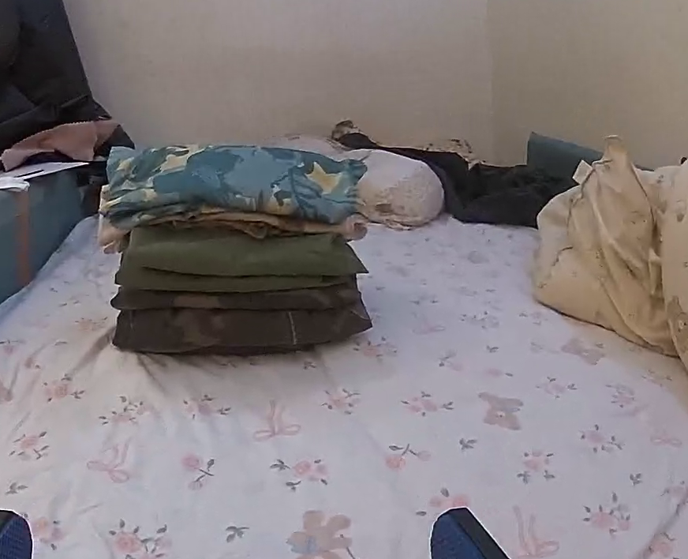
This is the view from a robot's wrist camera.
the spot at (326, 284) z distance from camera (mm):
583
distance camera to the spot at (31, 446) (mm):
405
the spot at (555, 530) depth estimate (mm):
346
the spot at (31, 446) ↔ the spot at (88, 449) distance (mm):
70
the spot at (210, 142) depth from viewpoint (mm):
1598
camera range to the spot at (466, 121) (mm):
1816
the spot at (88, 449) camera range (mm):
413
